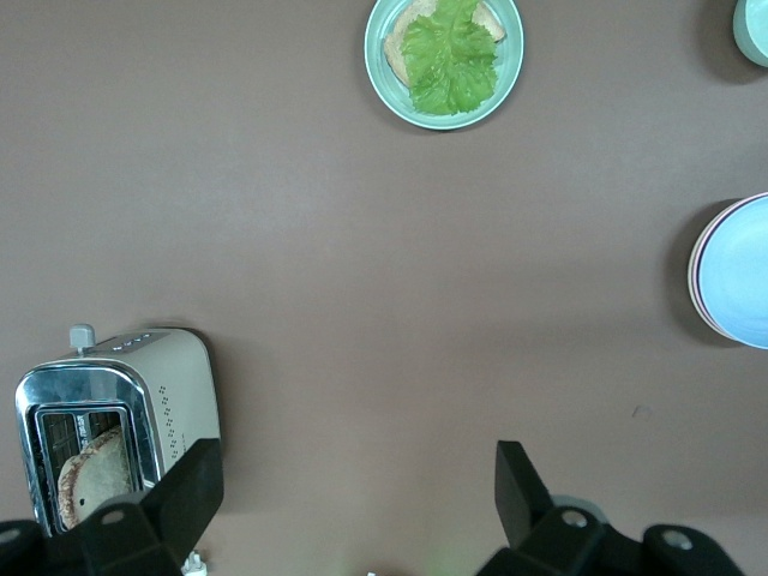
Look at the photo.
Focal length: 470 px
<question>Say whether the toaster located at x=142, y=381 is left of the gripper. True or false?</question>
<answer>true</answer>
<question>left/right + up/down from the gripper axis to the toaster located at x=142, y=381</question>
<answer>0.26m to the left, 0.06m down</answer>
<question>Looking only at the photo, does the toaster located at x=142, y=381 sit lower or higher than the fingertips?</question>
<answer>higher</answer>
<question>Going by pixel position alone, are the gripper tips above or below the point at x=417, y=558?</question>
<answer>above</answer>
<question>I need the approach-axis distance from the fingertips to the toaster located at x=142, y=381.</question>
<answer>0.34m</answer>
